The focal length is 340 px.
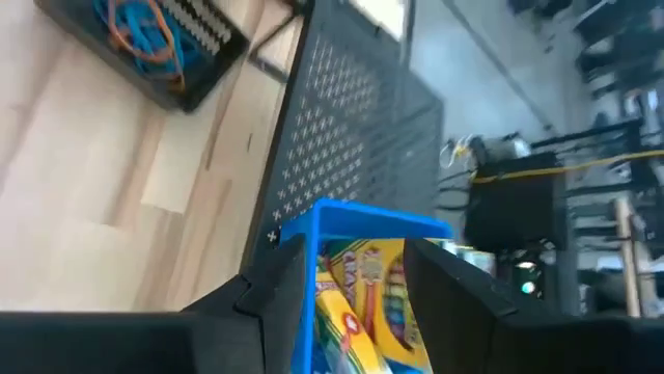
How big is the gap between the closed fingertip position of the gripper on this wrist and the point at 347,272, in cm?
12.7

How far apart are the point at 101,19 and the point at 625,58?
17.711 feet

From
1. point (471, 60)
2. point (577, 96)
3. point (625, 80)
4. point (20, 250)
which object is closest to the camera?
point (20, 250)

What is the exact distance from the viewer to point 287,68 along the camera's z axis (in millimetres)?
438

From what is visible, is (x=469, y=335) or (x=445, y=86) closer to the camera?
(x=469, y=335)

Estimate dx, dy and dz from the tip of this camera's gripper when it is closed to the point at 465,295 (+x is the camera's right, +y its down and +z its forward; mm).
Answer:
(18, 4, -40)

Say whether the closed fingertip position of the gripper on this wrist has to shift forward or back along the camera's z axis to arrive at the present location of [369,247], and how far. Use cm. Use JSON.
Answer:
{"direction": "forward", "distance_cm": 11.6}

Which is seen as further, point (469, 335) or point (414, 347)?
point (414, 347)

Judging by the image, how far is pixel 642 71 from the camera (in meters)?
3.886

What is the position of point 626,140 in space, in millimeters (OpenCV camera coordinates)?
(2134, -344, 2380)

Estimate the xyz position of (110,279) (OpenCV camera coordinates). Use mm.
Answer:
(-187, 78, 284)

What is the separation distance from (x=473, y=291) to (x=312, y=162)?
212mm

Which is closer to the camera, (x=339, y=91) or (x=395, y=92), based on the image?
(x=339, y=91)

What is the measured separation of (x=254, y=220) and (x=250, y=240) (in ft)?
0.047

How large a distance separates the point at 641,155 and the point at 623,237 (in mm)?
575

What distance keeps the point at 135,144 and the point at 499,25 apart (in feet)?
11.934

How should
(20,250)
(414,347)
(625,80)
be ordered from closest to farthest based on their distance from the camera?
(414,347) < (20,250) < (625,80)

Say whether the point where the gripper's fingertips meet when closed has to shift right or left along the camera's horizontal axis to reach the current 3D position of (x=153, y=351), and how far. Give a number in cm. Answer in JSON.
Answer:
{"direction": "left", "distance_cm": 2.8}

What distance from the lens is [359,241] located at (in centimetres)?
23.2

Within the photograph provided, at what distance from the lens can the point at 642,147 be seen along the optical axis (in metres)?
2.225

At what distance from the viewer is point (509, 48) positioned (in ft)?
10.538

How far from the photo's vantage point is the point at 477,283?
0.234 ft

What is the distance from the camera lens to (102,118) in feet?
0.968

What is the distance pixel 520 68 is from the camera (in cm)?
330.9

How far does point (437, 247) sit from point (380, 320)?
0.128 metres

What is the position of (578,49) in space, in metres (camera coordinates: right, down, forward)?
(3.204, -1.788, 4.256)

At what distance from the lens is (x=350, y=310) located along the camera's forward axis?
0.695 ft
